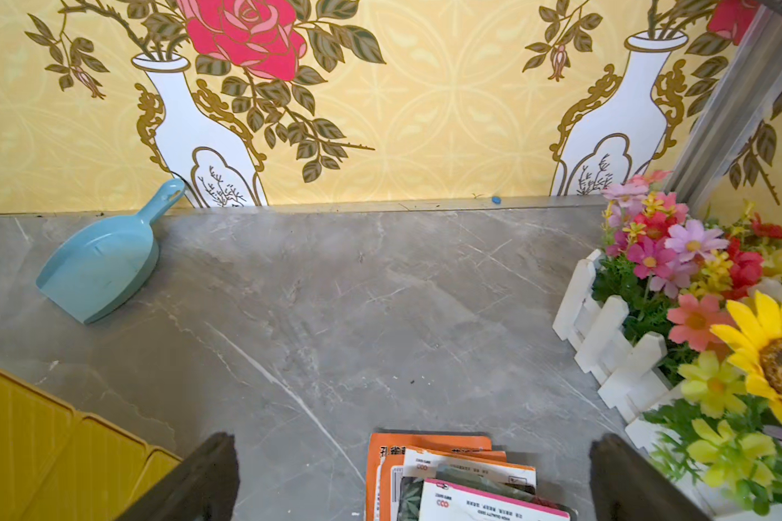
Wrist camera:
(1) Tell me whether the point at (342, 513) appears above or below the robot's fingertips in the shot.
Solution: Below
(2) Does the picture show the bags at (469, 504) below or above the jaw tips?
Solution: Below
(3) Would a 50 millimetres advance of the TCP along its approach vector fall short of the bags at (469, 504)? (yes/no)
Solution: Yes
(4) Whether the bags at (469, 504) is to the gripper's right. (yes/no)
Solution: Yes
